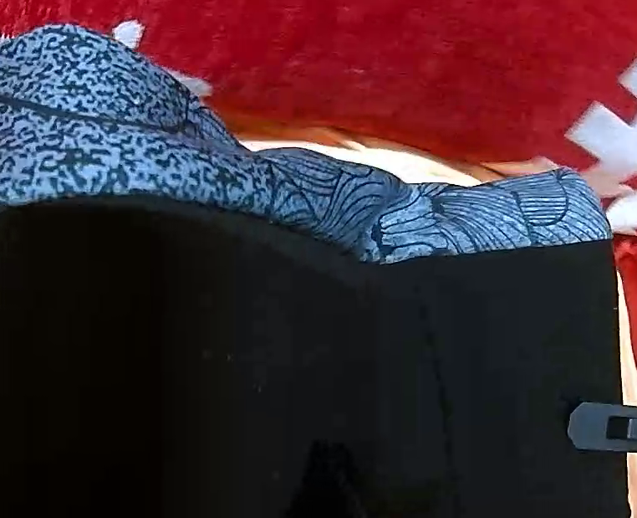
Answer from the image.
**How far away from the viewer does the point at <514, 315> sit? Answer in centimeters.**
around 16.6 cm

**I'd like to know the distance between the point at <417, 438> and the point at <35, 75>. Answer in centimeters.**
around 12.6 cm

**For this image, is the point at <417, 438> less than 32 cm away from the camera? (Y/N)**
Y

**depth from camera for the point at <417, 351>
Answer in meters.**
around 0.139 m

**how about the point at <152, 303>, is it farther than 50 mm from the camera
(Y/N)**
Y

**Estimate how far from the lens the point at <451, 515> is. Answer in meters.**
around 0.134 m

